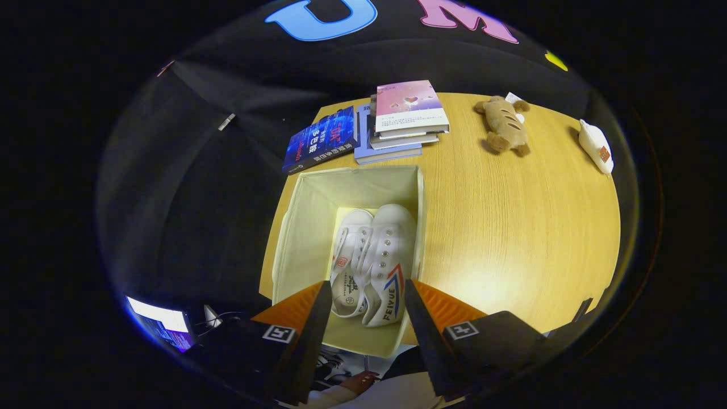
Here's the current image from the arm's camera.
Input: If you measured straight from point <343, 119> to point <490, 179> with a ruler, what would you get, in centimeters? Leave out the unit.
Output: 41.6
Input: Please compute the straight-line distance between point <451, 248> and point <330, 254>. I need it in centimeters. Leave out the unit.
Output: 25.8
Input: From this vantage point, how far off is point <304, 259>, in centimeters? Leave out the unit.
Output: 31.4
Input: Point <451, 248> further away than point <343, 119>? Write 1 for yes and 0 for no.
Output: 0
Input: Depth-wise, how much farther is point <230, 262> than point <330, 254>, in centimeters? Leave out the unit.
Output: 25.2
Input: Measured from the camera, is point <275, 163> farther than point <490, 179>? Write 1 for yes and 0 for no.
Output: 1
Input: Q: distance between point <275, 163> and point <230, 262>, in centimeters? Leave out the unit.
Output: 62.3
